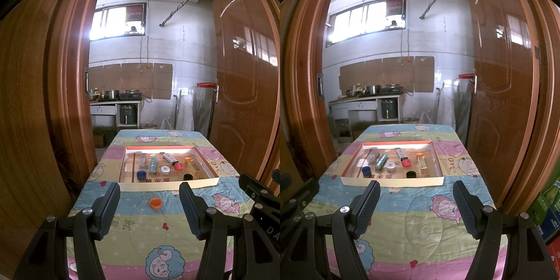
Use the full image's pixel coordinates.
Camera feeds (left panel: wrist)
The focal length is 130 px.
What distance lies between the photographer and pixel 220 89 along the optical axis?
1014 mm

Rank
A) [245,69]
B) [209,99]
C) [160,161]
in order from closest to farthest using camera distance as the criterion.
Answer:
[160,161] → [245,69] → [209,99]

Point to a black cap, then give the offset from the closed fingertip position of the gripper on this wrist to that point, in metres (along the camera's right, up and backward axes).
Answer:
(188, 177), offset (0.139, -0.070, -0.252)

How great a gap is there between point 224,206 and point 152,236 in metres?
0.21

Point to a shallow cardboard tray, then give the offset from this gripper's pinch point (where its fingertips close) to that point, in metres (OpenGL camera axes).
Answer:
[167,186], offset (0.063, -0.078, -0.209)

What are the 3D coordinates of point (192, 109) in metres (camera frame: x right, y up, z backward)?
(0.659, 0.394, -1.571)

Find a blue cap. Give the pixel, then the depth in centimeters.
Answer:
(141, 174), 39.6 centimeters

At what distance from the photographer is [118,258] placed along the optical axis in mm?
167

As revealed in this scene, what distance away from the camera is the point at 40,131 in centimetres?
21.0

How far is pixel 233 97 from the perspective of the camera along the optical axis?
781mm

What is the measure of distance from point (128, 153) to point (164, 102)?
190.6 centimetres

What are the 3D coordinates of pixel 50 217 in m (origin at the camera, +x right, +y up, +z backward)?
(-0.062, -0.050, -0.063)

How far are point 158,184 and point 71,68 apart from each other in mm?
395

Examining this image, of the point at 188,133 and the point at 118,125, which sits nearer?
the point at 188,133

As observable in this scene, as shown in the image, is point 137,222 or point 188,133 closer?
point 137,222

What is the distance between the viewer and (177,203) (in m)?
0.30

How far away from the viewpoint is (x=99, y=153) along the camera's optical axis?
1939mm

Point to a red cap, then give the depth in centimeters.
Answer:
(178, 166), 42.9 centimeters

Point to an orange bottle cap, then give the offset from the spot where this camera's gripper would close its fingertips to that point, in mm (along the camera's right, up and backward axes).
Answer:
(156, 203), offset (28, -111, -174)

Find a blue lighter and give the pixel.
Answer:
(153,164)

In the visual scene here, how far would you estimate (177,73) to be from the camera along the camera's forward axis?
206.8cm

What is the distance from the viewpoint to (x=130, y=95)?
1.79 m

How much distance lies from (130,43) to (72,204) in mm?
2526
